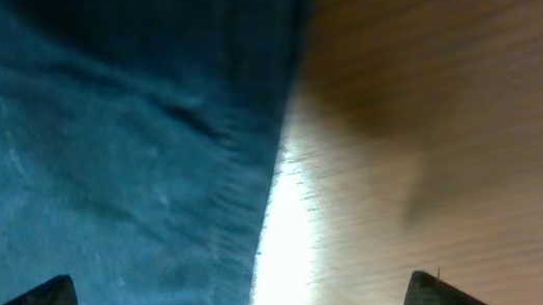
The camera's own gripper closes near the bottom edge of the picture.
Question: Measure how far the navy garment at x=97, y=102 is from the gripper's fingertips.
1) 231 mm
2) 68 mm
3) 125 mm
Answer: 2) 68 mm

